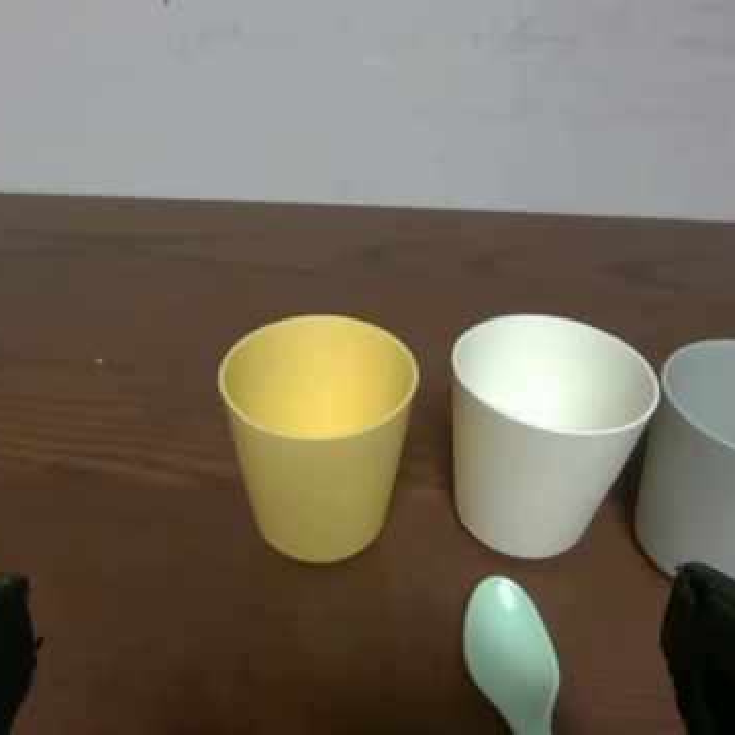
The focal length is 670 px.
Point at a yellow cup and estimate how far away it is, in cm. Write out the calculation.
Position in the image: (319, 370)
Endpoints: (278, 551), (332, 318)
Apparent size = sqrt((332 - 278)^2 + (551 - 318)^2) = 239 px
True size ≈ 10.1 cm
Distance from the camera = focal length * true size / apparent size = 670 * 10.1 / 239 = 28.3 cm
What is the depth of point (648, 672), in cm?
24.2
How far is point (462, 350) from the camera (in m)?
0.27
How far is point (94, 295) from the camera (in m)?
0.47
